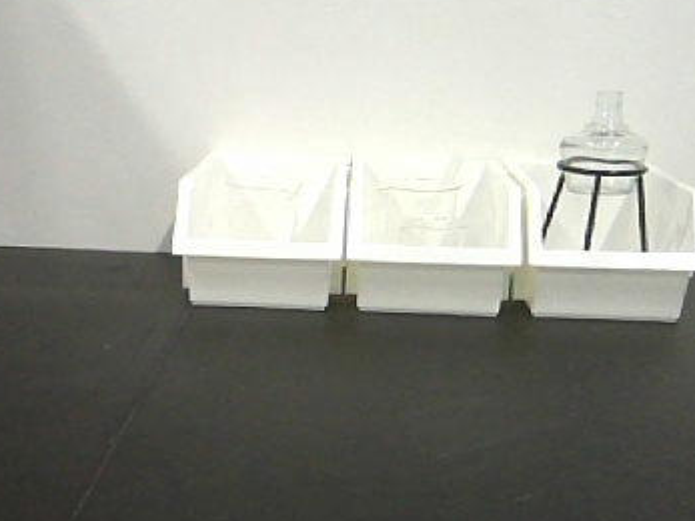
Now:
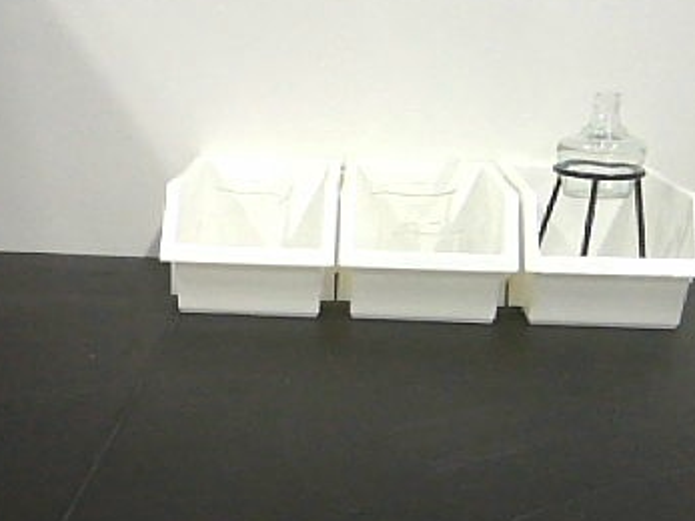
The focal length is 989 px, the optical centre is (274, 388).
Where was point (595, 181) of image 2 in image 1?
[598, 177]
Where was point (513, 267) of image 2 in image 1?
[517, 261]
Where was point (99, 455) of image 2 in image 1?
[115, 439]
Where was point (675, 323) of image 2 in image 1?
[676, 316]
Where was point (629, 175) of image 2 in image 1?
[631, 171]
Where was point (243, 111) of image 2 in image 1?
[253, 109]
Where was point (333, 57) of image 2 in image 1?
[341, 56]
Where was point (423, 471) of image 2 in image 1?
[429, 455]
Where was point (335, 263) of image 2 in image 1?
[343, 257]
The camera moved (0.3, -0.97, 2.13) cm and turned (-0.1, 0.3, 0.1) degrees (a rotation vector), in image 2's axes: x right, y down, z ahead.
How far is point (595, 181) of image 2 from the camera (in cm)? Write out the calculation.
Same point in image 1: (598, 177)
Lens distortion: small
Without the rotation = (598, 177) rotated by (0.1, -0.3, -0.1) degrees = (592, 175)
Parallax in y = 175 − 181 = -6 px, too small to triangulate
Depth by eye ≈ 87.5 cm
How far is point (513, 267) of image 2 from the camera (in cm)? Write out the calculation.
Same point in image 1: (517, 261)
Lens distortion: small
Without the rotation = (517, 261) rotated by (0.1, -0.3, -0.1) degrees = (511, 259)
Parallax in y = 259 − 267 = -8 px, too small to triangulate
Depth by eye ≈ 84.7 cm
